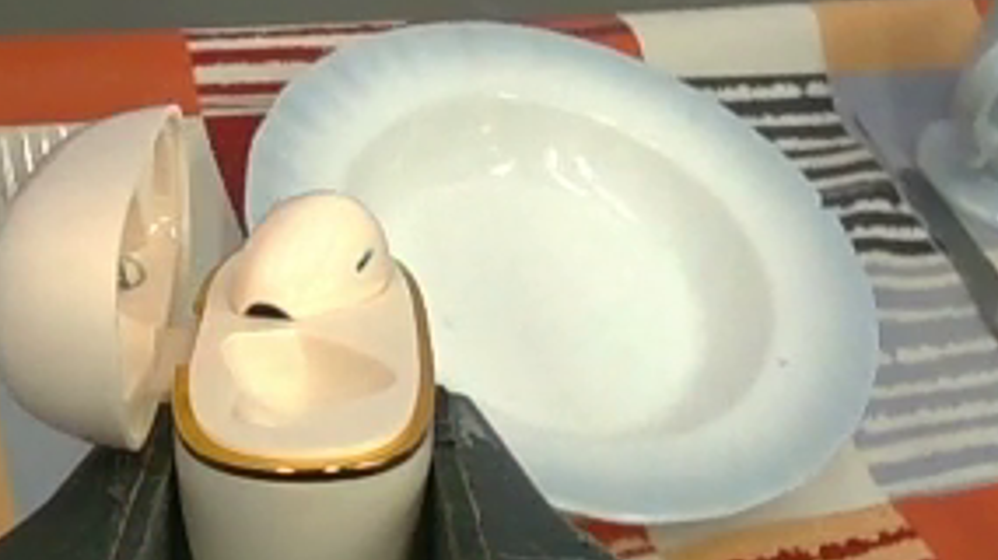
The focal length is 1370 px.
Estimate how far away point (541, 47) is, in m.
0.502
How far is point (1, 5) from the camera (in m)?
0.517
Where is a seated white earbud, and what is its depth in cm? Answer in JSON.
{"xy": [316, 260], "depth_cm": 13.6}
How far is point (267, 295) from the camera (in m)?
0.134
